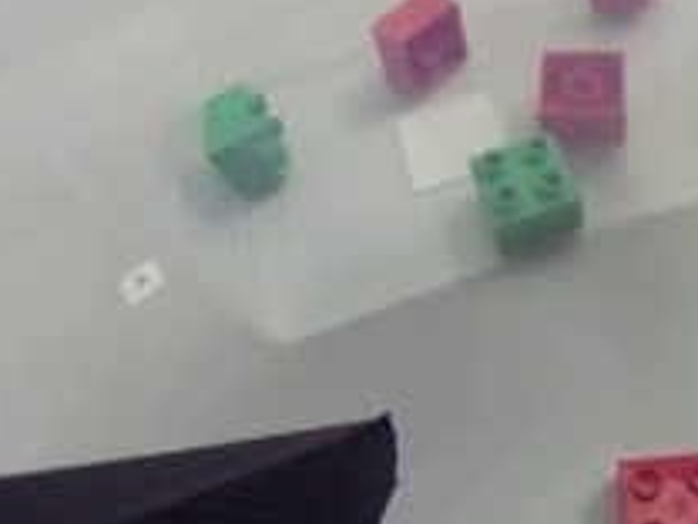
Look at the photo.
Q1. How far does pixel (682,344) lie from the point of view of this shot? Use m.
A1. It's about 0.228 m away.

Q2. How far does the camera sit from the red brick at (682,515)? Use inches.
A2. I'd estimate 7.3 in.

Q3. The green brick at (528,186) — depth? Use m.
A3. 0.225 m.

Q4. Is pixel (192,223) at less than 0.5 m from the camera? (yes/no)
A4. Yes

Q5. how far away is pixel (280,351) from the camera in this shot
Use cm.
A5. Estimated at 27.4 cm.

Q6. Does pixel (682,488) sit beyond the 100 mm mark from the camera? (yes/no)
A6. Yes

